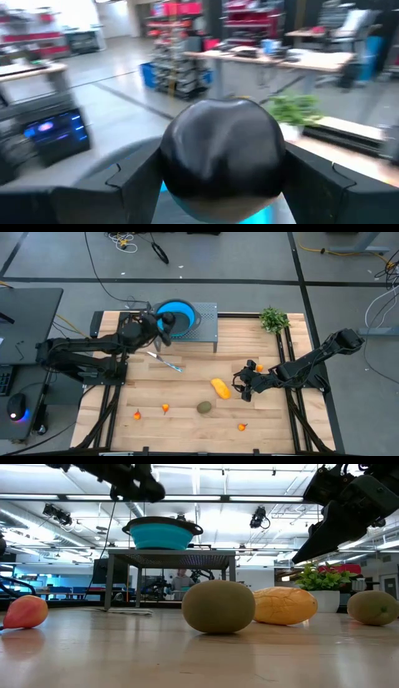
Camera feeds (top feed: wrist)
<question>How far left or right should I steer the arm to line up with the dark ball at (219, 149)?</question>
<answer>The lateral offset of the dark ball at (219, 149) from the gripper fingertips is 3mm to the left.</answer>
